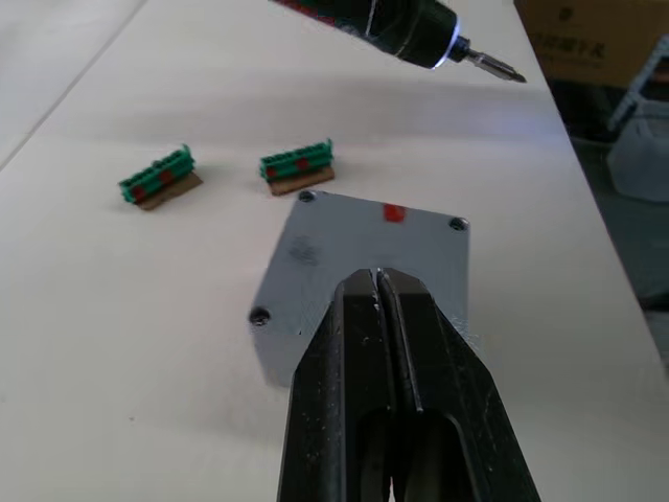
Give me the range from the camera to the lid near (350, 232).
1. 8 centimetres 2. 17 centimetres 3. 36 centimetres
2
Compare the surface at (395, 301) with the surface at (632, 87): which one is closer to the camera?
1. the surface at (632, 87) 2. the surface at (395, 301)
2
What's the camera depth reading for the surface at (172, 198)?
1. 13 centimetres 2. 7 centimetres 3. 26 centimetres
3
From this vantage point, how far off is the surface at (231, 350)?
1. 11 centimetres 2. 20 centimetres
2
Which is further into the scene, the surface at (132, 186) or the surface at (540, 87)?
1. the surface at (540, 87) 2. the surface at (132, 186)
1
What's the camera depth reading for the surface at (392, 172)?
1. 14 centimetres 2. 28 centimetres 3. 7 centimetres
2
